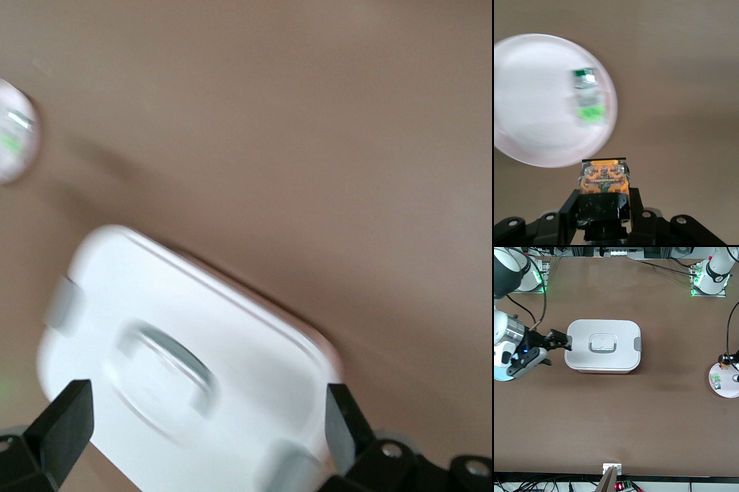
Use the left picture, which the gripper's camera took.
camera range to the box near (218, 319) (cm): 37.8
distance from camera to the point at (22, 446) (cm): 10.3
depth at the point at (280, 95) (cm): 52.7
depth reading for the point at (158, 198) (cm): 60.4
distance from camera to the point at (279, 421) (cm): 35.2
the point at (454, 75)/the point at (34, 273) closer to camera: point at (454, 75)
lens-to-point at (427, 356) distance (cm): 44.5
